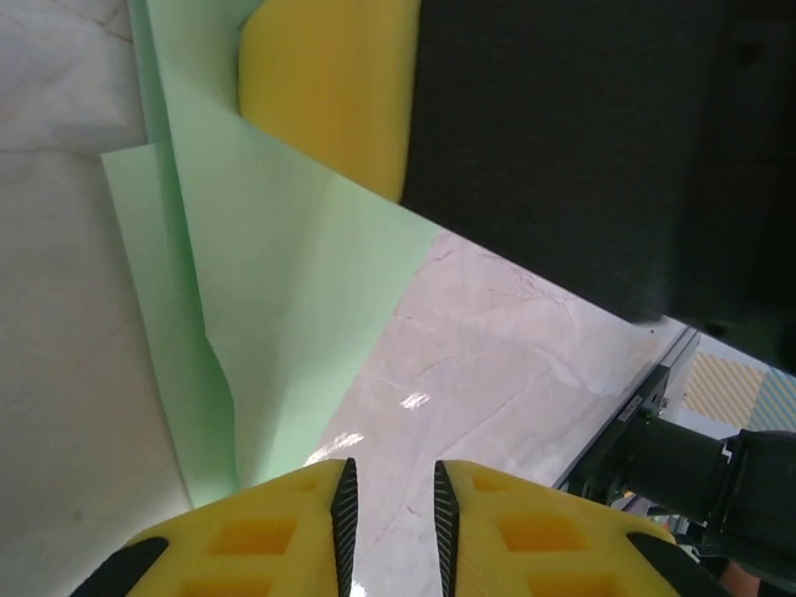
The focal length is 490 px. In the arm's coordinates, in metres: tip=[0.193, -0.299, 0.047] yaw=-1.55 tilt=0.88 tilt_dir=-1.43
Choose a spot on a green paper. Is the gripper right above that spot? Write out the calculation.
Green paper: pixel (142, 177)
Where the gripper would land: (290, 423)
Gap right in the picture ≈ -0.024 m
Gap up in the picture ≈ 0.058 m
Picture right, in the arm's axes = (cos(yaw), sin(yaw)) = (cos(-1.55), sin(-1.55)) = (0.021, -1.000)
Picture up, in the arm's axes = (-sin(yaw), cos(yaw)) = (1.000, 0.021)
Move = gap right · picture right + gap up · picture up = -0.024 · (0.021, -1.000) + 0.058 · (1.000, 0.021) = (0.057, 0.025) m
Goal = tip + move = (0.193, -0.299) + (0.057, 0.025) = (0.250, -0.274) m
Distance to move = √(0.057² + 0.025²) = 0.062 m
Lined up (within 0.02 m)? 0.062 ≥ 0.02, so no
